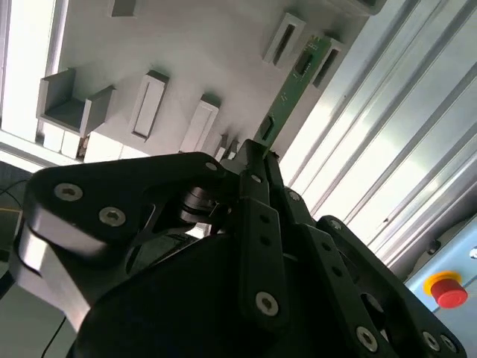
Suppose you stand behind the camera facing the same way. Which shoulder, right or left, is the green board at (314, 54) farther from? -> left
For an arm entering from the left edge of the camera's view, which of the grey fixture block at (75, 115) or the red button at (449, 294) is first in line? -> the grey fixture block
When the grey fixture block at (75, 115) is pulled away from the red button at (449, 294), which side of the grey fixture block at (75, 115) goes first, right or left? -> left
